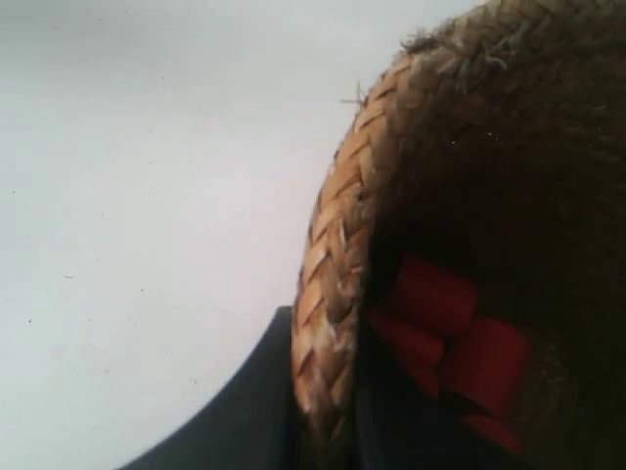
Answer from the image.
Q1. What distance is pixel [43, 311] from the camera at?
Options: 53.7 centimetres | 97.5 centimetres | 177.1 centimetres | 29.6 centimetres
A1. 29.6 centimetres

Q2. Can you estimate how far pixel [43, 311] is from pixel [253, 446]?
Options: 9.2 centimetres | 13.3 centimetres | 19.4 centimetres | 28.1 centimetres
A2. 28.1 centimetres

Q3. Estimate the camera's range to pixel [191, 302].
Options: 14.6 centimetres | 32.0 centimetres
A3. 32.0 centimetres

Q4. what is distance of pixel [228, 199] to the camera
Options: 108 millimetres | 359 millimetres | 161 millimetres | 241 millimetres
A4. 359 millimetres

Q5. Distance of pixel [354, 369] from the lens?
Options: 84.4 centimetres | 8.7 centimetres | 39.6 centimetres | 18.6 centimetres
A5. 8.7 centimetres

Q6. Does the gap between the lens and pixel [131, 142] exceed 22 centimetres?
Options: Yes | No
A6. Yes

